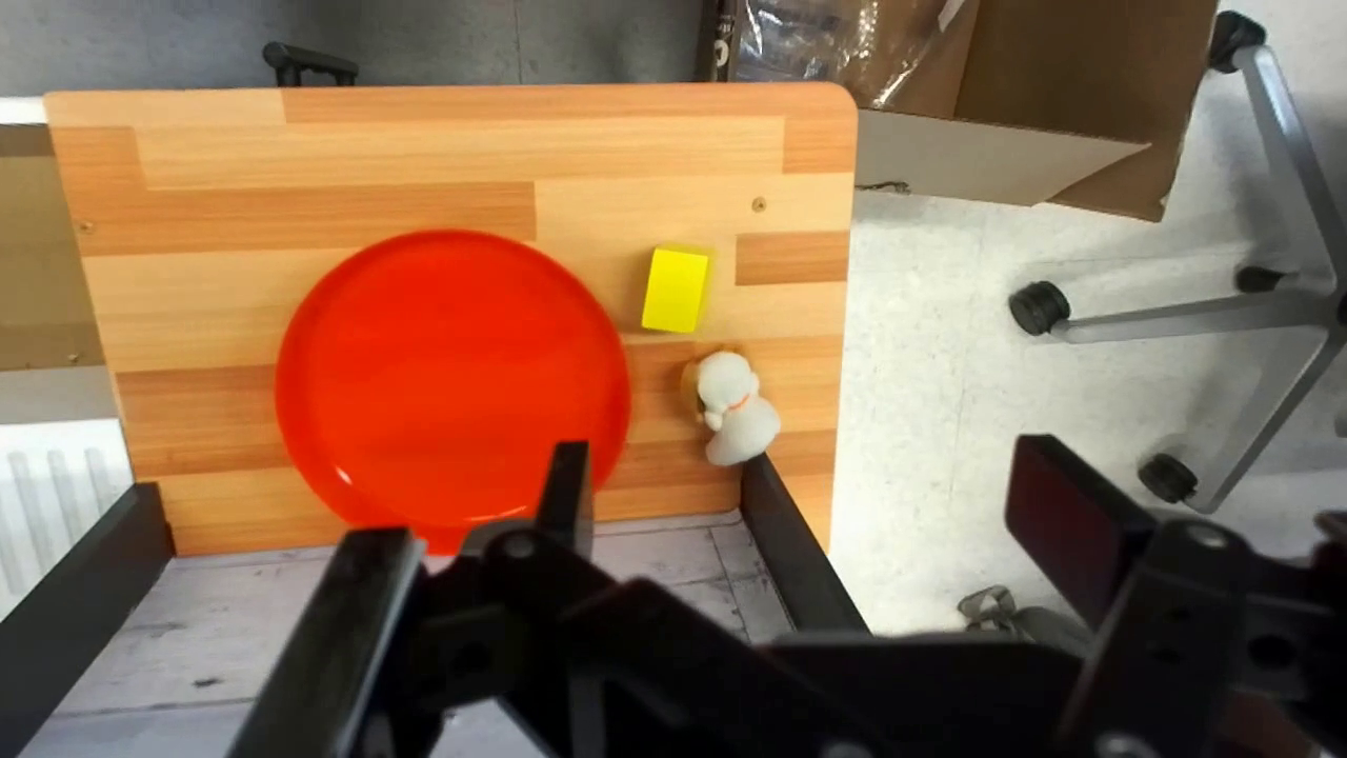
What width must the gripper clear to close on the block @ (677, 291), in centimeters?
about 3.2 centimeters
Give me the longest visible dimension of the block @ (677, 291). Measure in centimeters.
about 4.6 centimeters
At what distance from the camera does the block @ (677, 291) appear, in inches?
about 15.8 inches
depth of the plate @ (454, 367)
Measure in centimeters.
about 41.9 centimeters
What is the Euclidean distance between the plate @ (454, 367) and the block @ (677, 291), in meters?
about 0.129 meters
